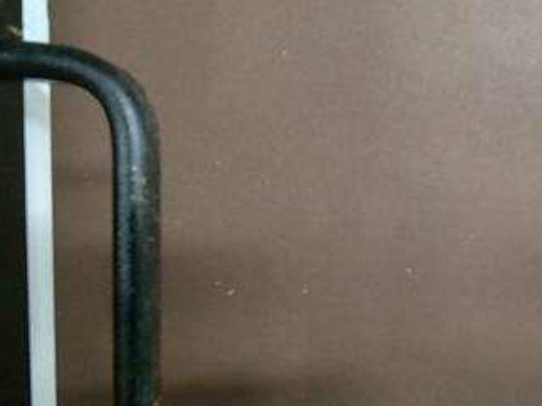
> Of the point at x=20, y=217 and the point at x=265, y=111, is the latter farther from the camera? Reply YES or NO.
YES
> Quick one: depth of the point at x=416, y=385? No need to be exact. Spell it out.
twenty-nine centimetres
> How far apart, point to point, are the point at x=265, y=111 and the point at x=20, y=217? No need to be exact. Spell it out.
fourteen centimetres
